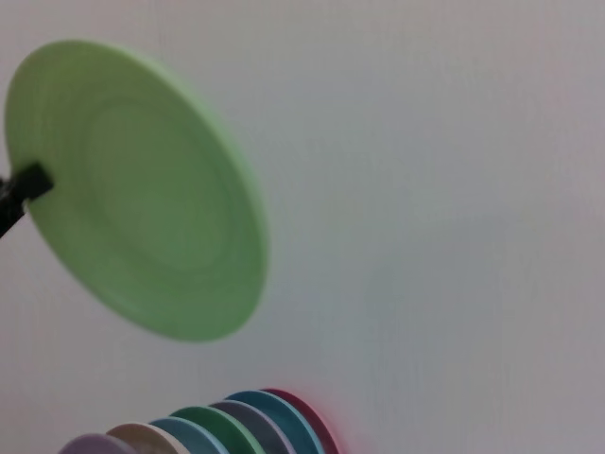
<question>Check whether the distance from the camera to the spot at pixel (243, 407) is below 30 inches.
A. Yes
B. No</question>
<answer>A.</answer>
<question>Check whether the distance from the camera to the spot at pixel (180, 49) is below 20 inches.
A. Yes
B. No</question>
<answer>B.</answer>
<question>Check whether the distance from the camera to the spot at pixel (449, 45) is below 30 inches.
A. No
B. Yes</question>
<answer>B.</answer>
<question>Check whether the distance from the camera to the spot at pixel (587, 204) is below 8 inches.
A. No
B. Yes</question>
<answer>A.</answer>
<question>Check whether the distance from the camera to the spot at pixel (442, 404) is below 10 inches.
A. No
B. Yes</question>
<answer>A.</answer>
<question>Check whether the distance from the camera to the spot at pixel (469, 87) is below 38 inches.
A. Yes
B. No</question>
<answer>A.</answer>
